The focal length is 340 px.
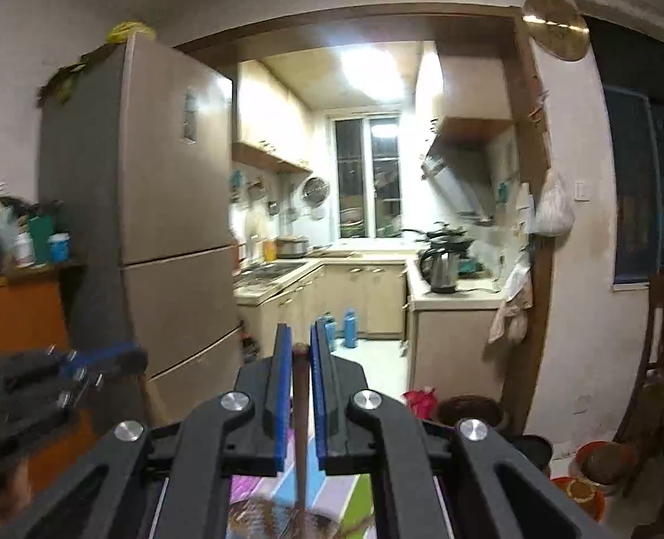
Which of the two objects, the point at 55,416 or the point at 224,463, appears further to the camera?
the point at 55,416

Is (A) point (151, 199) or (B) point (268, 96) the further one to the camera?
(B) point (268, 96)

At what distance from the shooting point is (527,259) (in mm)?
1312

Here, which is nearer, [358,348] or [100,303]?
[100,303]

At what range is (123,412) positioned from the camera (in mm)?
917

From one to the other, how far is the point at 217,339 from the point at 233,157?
1613mm

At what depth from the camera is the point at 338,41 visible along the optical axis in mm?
1407

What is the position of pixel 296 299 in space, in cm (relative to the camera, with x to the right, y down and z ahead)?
(-24.5, 20.9, 238.1)

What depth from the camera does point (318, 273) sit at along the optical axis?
3.03m

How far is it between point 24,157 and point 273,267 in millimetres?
2010

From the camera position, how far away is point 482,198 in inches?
81.02

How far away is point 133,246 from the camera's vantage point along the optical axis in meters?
0.83

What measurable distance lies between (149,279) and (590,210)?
166.9 cm

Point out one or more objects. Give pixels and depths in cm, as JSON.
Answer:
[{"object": "tall refrigerator", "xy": [166, 228], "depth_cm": 95.8}]

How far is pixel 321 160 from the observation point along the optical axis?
3506 millimetres

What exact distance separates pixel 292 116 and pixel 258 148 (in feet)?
2.90

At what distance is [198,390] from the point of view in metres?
1.10

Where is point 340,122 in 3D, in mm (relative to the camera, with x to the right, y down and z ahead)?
(114, -1584, 3457)
